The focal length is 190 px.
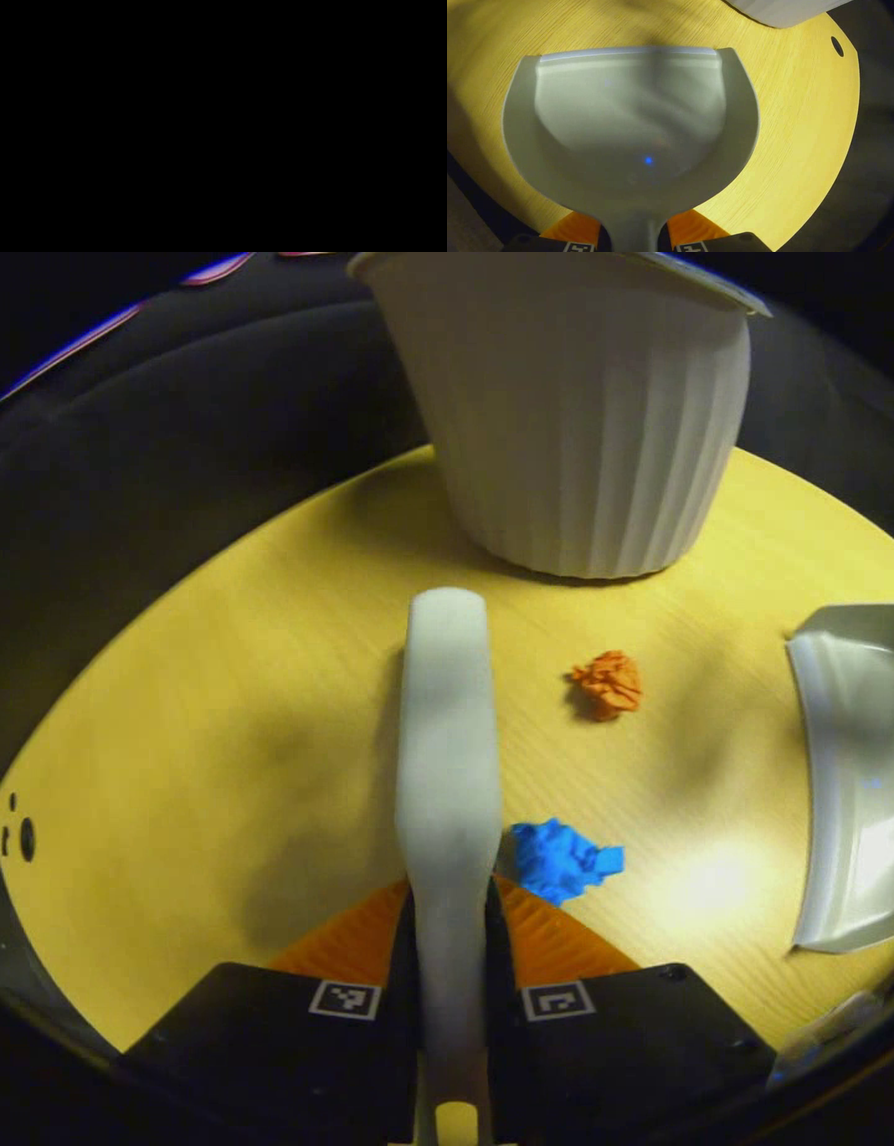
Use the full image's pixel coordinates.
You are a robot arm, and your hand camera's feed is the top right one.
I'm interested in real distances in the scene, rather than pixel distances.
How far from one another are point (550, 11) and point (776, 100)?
320mm

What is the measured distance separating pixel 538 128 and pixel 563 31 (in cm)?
13.4

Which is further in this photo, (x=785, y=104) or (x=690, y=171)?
(x=785, y=104)

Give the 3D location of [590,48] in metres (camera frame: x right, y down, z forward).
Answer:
(-0.077, -0.087, 0.160)

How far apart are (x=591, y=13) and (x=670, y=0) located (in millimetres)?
103

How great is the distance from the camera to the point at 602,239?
0.262 ft

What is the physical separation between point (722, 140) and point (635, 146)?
8.1cm

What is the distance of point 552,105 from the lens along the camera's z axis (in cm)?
15.6

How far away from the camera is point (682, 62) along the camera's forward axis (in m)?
0.18

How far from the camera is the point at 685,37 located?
0.19 meters

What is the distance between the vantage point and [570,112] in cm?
16.0

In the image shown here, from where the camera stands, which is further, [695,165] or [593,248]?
[695,165]

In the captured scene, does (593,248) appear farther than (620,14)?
No

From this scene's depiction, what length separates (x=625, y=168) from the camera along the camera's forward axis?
0.16m

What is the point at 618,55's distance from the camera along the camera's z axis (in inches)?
6.47

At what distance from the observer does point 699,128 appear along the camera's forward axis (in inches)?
7.02

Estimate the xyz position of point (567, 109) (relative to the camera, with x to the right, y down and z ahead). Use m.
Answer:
(-0.098, -0.018, 0.159)
